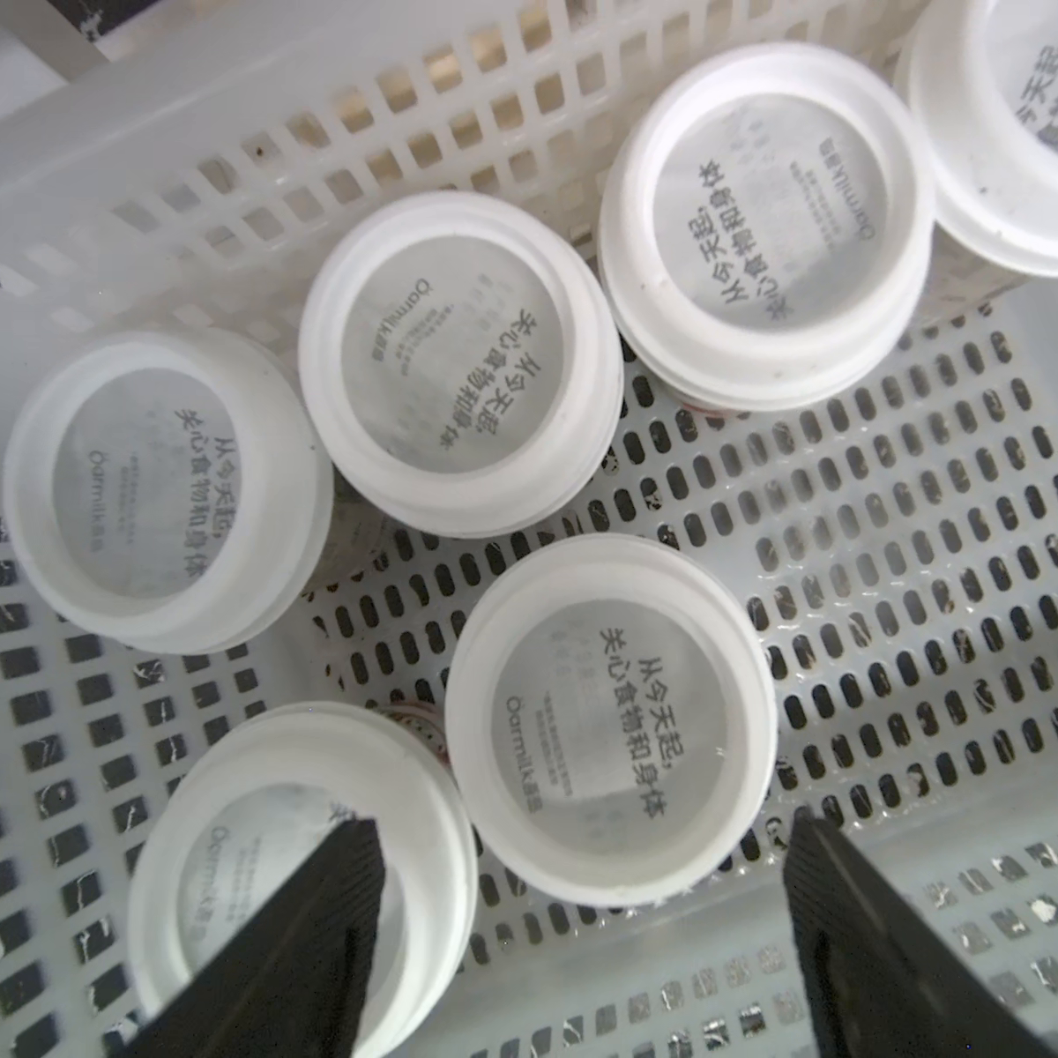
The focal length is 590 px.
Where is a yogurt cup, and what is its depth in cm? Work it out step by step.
Location: (608, 689)
Opposite edges: (448, 735), (774, 706)
Size in the image = √((774 - 448)² + (735 - 706)²) = 327 px
Physical size ≈ 6.6 cm
Depth = focal length · physical size / size in the image = 590 · 6.6 / 327 = 11.9 cm
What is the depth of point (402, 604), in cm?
20.5
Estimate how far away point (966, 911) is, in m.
0.17
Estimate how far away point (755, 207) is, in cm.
12.5
